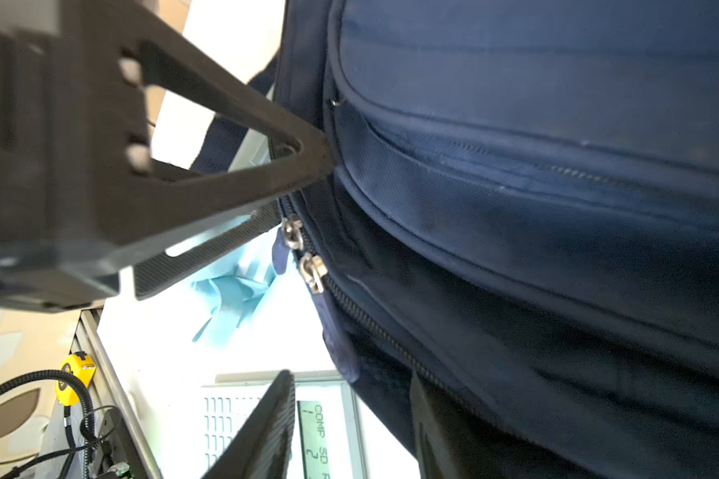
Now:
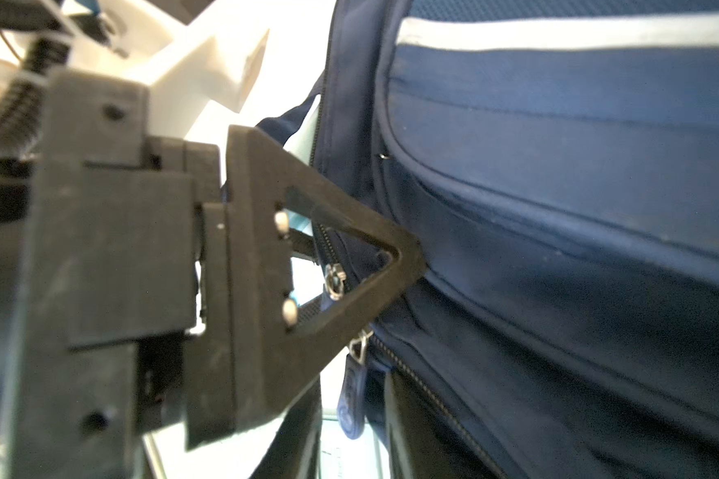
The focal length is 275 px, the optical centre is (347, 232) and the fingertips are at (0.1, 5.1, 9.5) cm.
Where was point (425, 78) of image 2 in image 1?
[376, 20]
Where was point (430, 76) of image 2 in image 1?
[381, 18]
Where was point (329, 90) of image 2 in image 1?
[287, 46]
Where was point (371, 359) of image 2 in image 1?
[339, 309]
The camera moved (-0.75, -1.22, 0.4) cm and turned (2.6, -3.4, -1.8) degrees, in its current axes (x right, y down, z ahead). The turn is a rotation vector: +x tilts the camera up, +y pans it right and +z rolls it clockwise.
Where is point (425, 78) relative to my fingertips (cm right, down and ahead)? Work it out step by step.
Match in image 1: (376, 20)
Lens distortion: small, but non-square pixels can throw off triangulation
Depth: about 9.6 cm
Right of the camera: about 2.7 cm
Down from the camera: about -5.0 cm
From the fingertips = (right, down, depth) - fingertips = (2.7, -5.0, 9.6) - (0.1, 5.1, 9.5) = (2.6, -10.1, 0.1) cm
If I closed now, would that point be between the fingertips? no
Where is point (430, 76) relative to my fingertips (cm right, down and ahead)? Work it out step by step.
Match in image 1: (381, 18)
Lens distortion: small, but non-square pixels can throw off triangulation
Depth: about 9.4 cm
Right of the camera: about 2.8 cm
Down from the camera: about -5.0 cm
From the fingertips = (right, down, depth) - fingertips = (2.8, -5.0, 9.4) - (0.1, 5.1, 9.5) = (2.7, -10.1, -0.1) cm
If I closed now, would that point be between the fingertips? no
